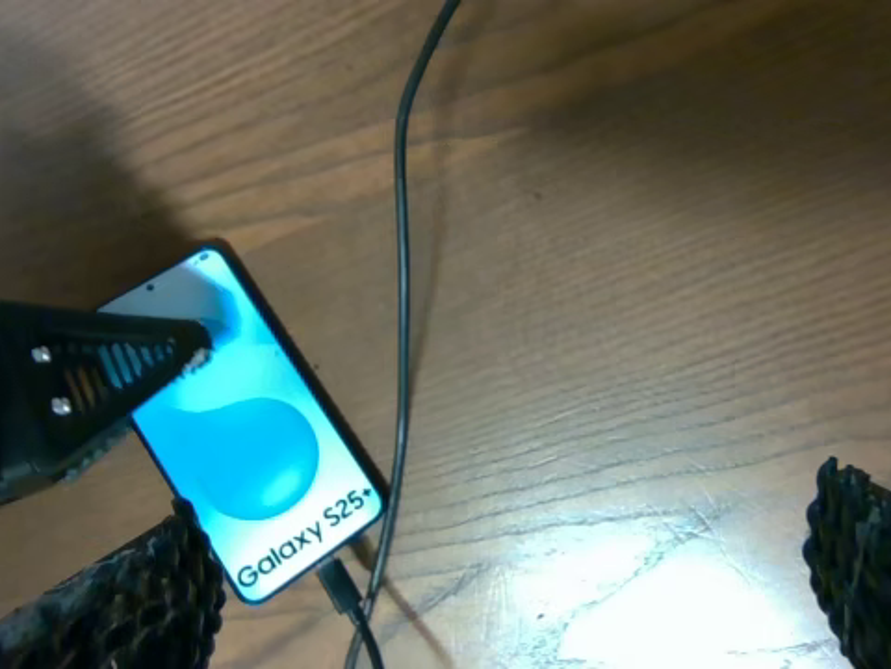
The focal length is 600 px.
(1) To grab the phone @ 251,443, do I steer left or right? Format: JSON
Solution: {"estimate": "left"}
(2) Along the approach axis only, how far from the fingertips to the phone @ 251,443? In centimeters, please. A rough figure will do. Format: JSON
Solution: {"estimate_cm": 17}
